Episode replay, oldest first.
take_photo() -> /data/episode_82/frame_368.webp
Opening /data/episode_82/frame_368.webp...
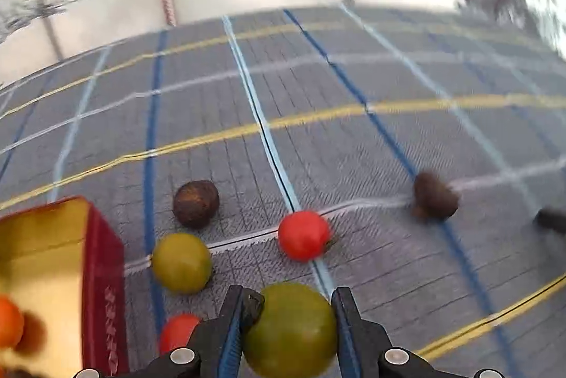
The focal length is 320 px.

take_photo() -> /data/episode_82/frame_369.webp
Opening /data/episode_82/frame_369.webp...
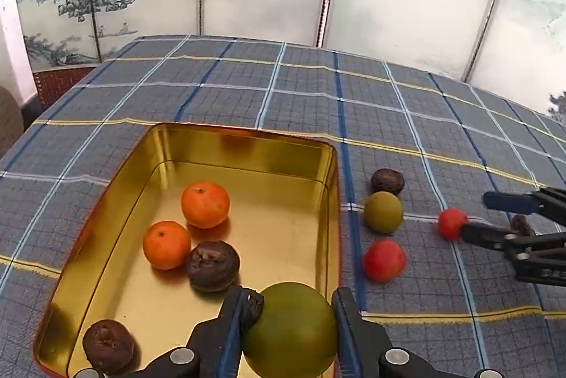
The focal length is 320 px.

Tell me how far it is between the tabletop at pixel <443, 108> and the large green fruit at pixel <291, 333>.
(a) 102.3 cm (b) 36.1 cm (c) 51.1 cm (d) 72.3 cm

c

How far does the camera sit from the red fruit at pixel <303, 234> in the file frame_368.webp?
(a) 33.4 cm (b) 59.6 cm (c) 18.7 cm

c

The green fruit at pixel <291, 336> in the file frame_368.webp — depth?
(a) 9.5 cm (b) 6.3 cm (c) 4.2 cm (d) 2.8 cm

a

